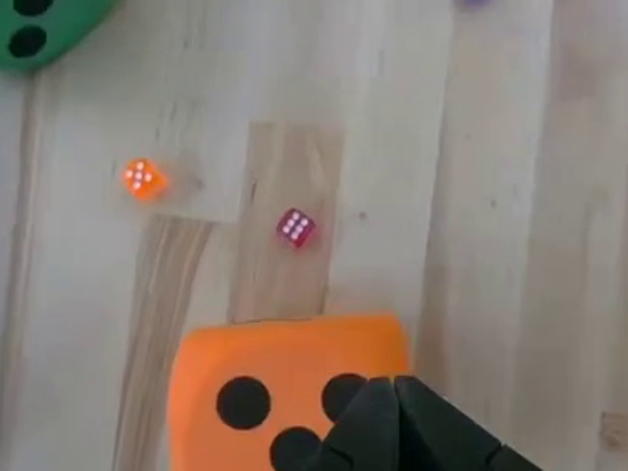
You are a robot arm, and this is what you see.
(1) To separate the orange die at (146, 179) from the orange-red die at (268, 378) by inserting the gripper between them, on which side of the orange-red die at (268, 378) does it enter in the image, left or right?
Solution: left
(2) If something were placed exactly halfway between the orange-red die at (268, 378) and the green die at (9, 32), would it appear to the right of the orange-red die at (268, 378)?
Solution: no
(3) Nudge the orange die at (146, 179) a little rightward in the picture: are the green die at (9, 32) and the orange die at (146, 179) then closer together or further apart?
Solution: further apart
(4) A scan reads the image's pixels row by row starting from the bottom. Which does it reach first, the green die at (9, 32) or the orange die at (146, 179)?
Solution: the orange die
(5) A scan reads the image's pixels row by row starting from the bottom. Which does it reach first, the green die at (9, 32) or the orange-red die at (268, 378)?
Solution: the orange-red die
